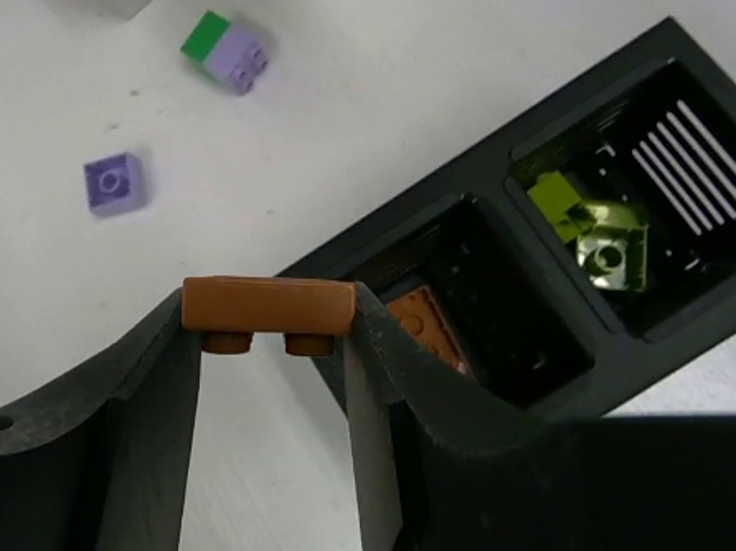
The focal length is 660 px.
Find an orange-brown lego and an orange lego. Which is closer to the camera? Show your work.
Orange-brown lego: at (269, 304), depth: about 12.0 cm
Orange lego: at (429, 322), depth: about 33.7 cm
Compare the depths: 12.0 < 33.7
Answer: orange-brown lego
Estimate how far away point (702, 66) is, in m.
0.241
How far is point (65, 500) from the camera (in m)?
0.060
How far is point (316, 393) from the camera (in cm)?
37.5
